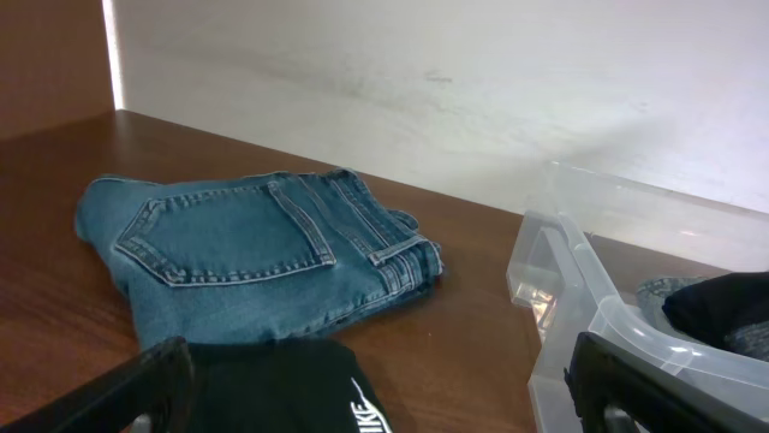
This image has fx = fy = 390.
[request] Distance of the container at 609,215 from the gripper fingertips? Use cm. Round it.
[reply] 44 centimetres.
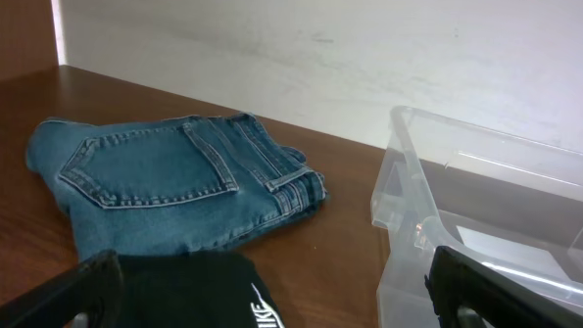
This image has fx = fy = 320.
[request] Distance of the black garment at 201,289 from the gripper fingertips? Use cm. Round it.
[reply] 18 centimetres.
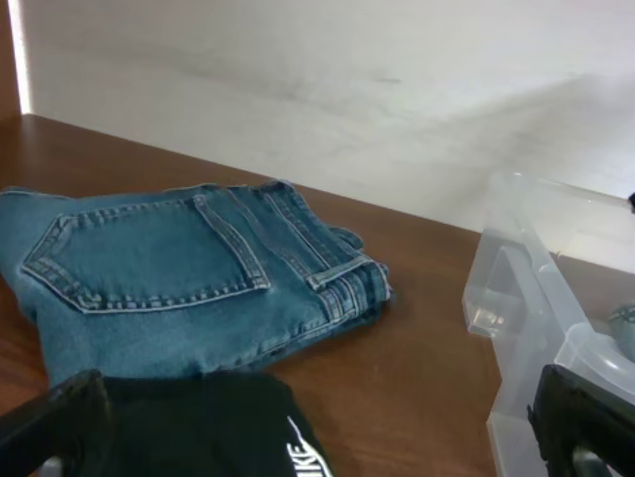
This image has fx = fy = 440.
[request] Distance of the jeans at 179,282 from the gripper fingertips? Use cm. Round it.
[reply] 24 centimetres.
